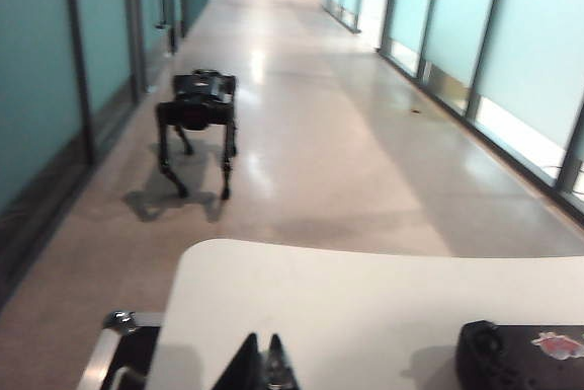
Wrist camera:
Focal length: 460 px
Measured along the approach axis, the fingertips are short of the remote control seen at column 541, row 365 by 8.7 inches.
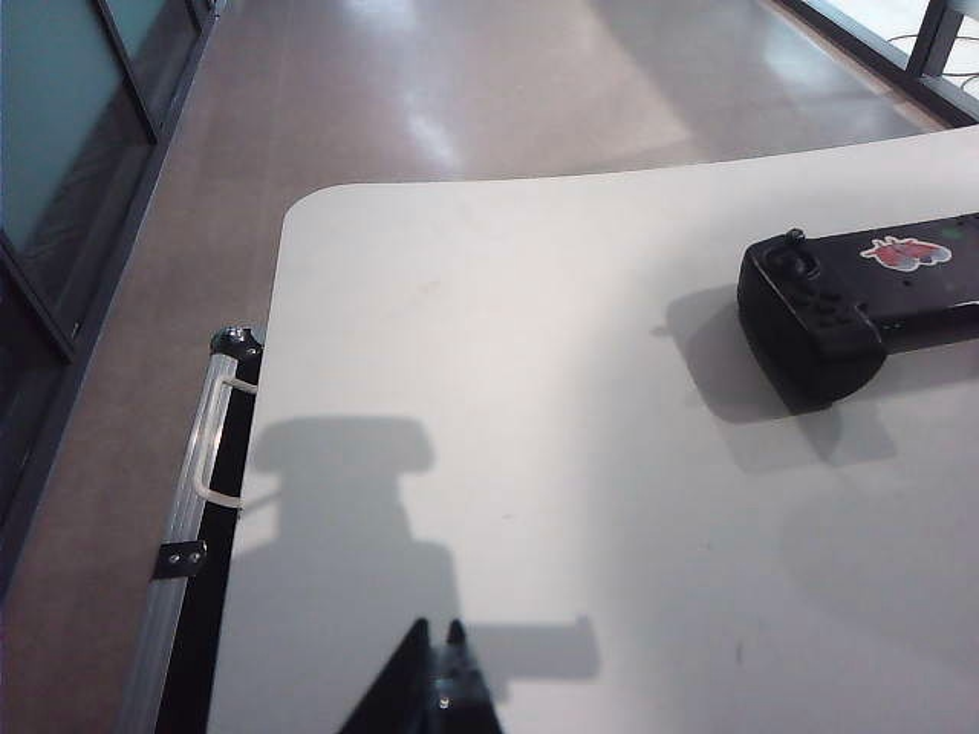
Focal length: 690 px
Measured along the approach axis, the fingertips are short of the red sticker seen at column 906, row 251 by 13.3 inches.
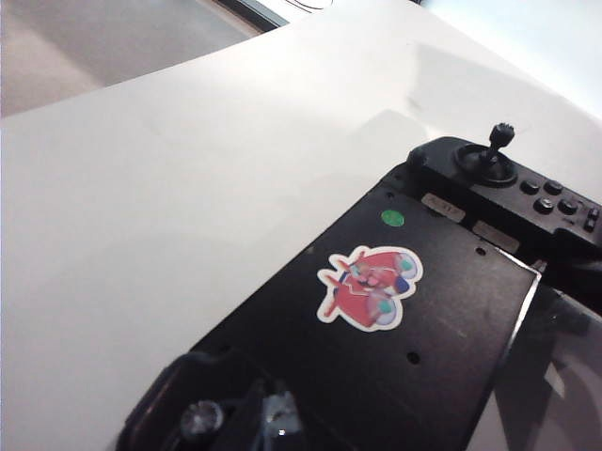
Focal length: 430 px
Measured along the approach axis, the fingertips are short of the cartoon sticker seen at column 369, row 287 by 2.4 inches.
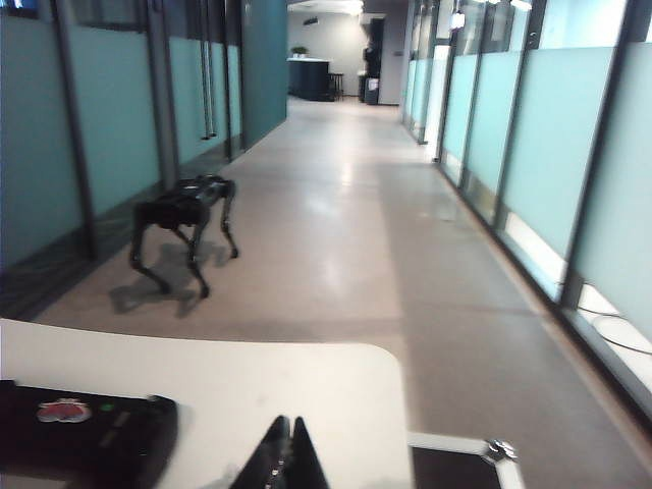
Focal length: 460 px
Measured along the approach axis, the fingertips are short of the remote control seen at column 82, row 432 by 8.1 inches.
